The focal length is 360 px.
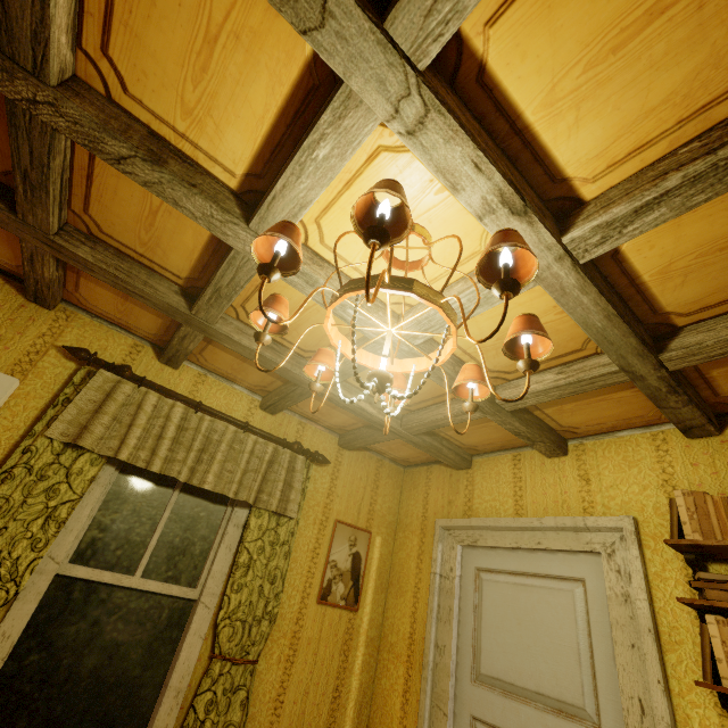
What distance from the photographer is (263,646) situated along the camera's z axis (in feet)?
8.25

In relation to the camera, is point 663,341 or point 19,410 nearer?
point 663,341

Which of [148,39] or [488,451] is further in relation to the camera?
[488,451]

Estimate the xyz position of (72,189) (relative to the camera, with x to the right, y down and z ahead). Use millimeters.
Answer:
(-1342, -803, 1674)

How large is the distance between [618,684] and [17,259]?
4183mm

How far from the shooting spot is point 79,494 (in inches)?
84.5

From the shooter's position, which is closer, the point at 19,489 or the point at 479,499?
the point at 19,489

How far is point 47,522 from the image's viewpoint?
2008 mm

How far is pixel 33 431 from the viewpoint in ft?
6.93

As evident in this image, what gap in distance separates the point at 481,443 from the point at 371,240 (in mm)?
2616

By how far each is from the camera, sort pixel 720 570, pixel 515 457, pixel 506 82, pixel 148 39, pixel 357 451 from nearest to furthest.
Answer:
1. pixel 506 82
2. pixel 148 39
3. pixel 720 570
4. pixel 515 457
5. pixel 357 451

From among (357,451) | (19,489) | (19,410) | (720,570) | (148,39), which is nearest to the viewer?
(148,39)

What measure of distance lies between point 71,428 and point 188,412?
657mm

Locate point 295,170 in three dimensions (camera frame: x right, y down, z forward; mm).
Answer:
(-238, -670, 1258)

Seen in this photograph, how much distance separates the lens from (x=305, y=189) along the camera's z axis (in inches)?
51.6

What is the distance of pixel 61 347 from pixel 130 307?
52 cm

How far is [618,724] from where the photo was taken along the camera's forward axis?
1862mm

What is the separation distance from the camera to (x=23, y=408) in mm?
2189

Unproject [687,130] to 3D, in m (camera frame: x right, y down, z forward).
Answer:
(0.93, -0.67, 1.04)

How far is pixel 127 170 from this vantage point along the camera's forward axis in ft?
4.53

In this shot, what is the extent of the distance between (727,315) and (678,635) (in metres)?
1.58

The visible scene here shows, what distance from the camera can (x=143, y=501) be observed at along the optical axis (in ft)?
8.18

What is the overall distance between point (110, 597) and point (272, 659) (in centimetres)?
117
